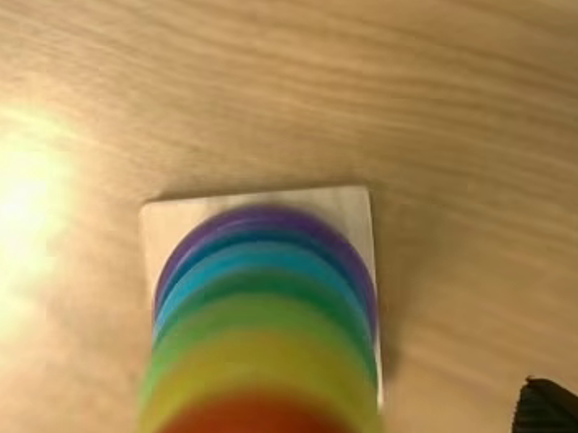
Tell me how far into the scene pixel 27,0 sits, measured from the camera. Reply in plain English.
It's 23.7 cm away.

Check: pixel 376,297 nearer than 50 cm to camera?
Yes.

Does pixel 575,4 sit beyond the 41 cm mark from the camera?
No.

